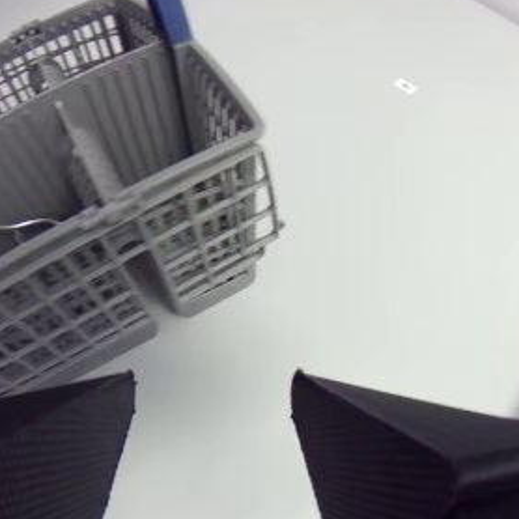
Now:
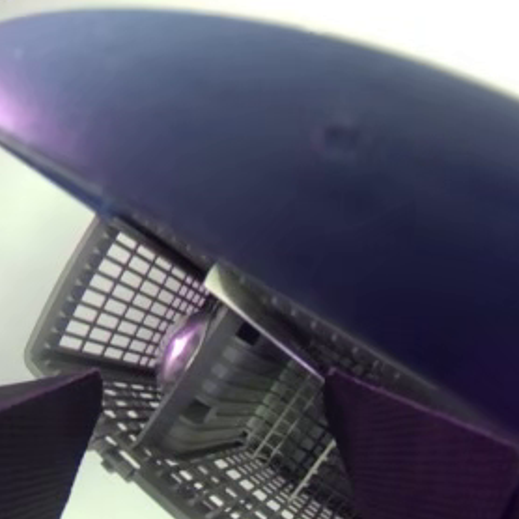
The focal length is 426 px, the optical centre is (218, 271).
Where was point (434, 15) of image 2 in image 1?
[260, 46]
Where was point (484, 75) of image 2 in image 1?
[275, 96]
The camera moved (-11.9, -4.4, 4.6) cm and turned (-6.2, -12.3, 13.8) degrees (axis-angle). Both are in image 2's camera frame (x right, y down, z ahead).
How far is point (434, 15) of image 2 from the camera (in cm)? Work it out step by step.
Same point in image 1: (260, 46)
Lens distortion: too large to triangulate
Depth by eye ≈ 26.4 cm
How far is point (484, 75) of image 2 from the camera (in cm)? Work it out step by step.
Same point in image 1: (275, 96)
Lens distortion: too large to triangulate
Depth by eye ≈ 23.5 cm
